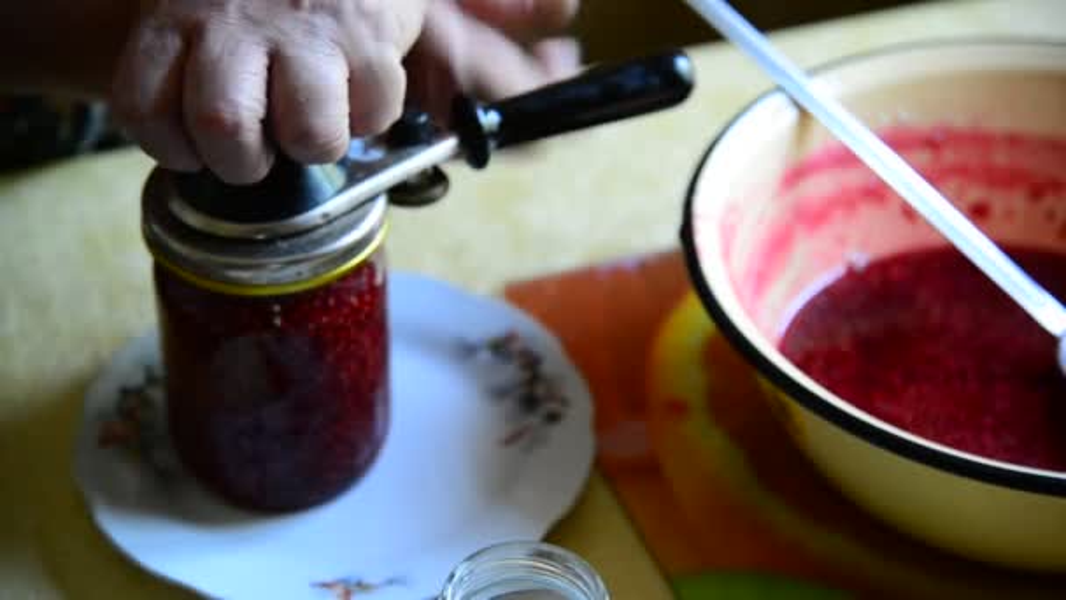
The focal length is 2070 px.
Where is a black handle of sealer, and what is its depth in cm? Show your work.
Location: (572, 104)
Edges: (458, 134), (693, 69)
Apparent size = sqrt((693 - 458)^2 + (134 - 69)^2) = 244 px
True size ≈ 9.1 cm
Depth = focal length * true size / apparent size = 2070 * 9.1 / 244 = 77.2 cm
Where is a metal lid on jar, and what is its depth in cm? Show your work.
Location: (262, 227)
Edges: (142, 228), (384, 225)
Apparent size = sqrt((384 - 142)^2 + (228 - 225)^2) = 242 px
True size ≈ 8.5 cm
Depth = focal length * true size / apparent size = 2070 * 8.5 / 242 = 72.7 cm
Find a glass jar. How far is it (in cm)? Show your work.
Location: (270, 335)
Edges: (246, 188), (298, 507)
Apparent size = sqrt((298 - 246)^2 + (507 - 188)^2) = 323 px
True size ≈ 11.9 cm
Depth = focal length * true size / apparent size = 2070 * 11.9 / 323 = 76.3 cm
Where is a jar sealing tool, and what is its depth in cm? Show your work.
Location: (430, 150)
Edges: (181, 220), (693, 69)
Apparent size = sqrt((693 - 181)^2 + (220 - 69)^2) = 534 px
True size ≈ 19.6 cm
Depth = focal length * true size / apparent size = 2070 * 19.6 / 534 = 76.0 cm
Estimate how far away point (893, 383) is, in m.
0.828
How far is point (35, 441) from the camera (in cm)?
83.6
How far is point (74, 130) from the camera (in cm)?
101.4
